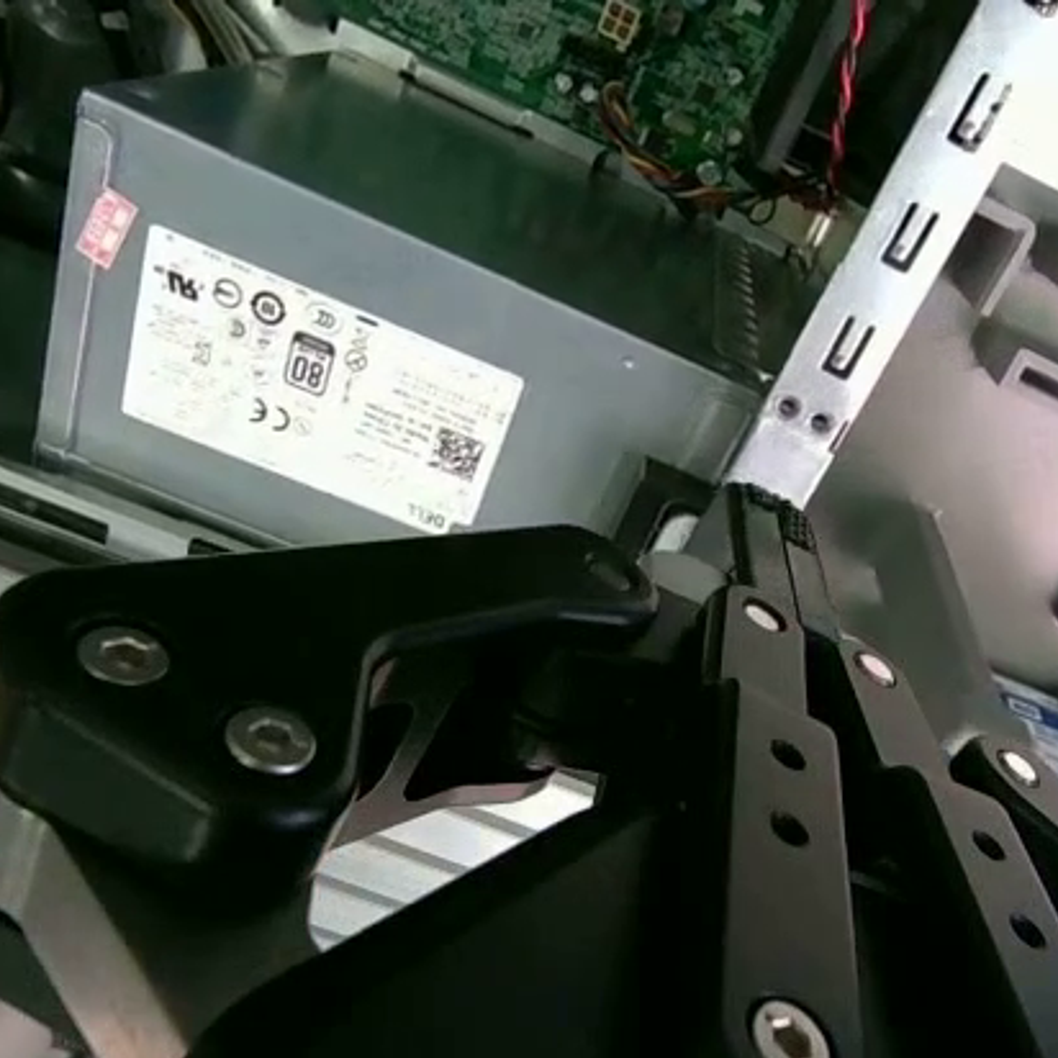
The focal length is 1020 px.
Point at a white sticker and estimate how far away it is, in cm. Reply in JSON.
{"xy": [273, 373], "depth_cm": 20.9}
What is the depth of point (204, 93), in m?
0.21
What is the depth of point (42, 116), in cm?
32.0
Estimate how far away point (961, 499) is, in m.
0.38
